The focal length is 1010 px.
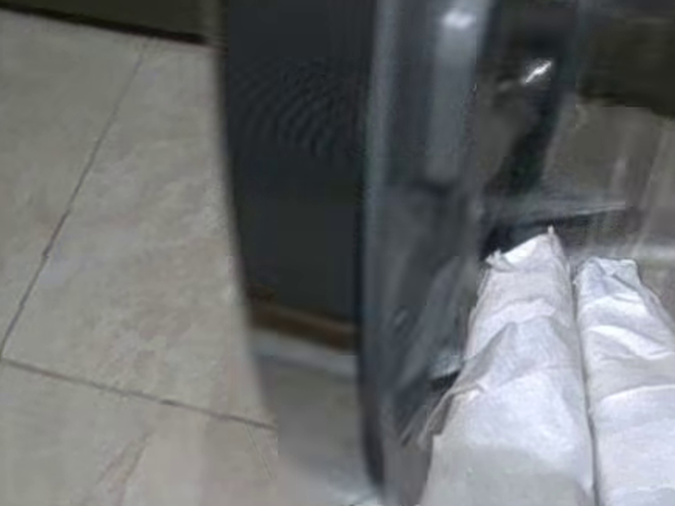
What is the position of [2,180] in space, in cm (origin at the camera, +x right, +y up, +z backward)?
(-30.8, 6.5, -100.1)

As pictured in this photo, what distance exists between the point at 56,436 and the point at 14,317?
0.402ft

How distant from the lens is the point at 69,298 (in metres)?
0.936

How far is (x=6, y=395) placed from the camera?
89.6 centimetres

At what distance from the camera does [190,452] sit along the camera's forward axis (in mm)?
858

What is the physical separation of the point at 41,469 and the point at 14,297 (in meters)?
0.165

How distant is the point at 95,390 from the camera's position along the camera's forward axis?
35.09 inches

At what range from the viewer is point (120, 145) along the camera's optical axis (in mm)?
1010

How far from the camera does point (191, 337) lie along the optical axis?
90.8 cm

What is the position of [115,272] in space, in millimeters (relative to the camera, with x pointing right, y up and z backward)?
(-196, -19, -944)

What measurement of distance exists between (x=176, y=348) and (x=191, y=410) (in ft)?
0.199

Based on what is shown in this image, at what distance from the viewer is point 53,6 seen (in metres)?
1.065

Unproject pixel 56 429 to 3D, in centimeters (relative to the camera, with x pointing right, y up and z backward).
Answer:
(-23.3, -15.0, -87.7)

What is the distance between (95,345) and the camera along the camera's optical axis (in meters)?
0.912

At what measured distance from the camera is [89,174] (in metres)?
0.997
